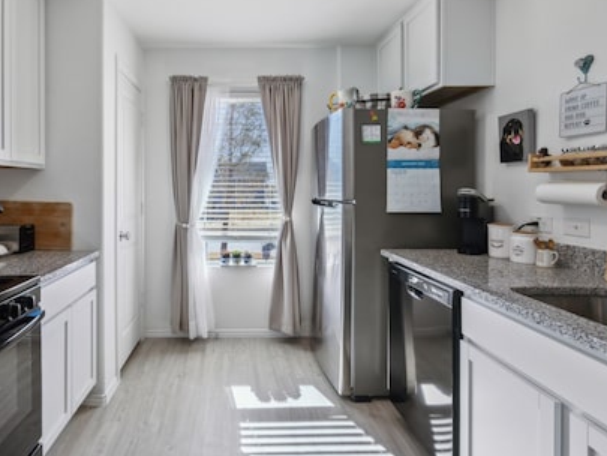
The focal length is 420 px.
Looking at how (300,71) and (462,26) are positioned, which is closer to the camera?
(462,26)

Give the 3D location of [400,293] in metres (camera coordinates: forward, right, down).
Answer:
(2.38, 0.50, 0.34)

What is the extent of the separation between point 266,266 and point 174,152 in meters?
1.23

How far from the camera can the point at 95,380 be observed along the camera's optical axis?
230cm

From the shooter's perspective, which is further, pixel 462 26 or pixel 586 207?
pixel 462 26

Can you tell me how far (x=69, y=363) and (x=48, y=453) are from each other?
44 centimetres

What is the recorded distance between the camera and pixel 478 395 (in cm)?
170

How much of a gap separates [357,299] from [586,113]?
1.41 m

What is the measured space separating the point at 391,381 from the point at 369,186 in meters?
1.14

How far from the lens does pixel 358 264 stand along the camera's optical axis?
2564 millimetres

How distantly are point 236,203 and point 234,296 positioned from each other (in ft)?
2.60

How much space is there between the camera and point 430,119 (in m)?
2.56

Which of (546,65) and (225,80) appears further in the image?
(225,80)

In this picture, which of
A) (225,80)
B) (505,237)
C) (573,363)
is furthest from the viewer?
(225,80)

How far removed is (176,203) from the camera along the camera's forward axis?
3.30 m

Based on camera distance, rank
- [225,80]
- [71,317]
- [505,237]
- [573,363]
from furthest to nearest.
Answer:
[225,80] → [505,237] → [71,317] → [573,363]

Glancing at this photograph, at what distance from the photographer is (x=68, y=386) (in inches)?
75.0

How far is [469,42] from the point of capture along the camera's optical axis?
8.37 feet

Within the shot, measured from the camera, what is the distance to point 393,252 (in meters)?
2.44

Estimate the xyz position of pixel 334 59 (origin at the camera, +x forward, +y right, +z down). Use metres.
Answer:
(3.49, 0.24, -1.42)

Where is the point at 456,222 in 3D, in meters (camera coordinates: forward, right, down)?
(2.65, 0.88, -0.04)

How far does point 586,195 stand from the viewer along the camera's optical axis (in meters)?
1.86

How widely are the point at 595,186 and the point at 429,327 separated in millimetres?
867
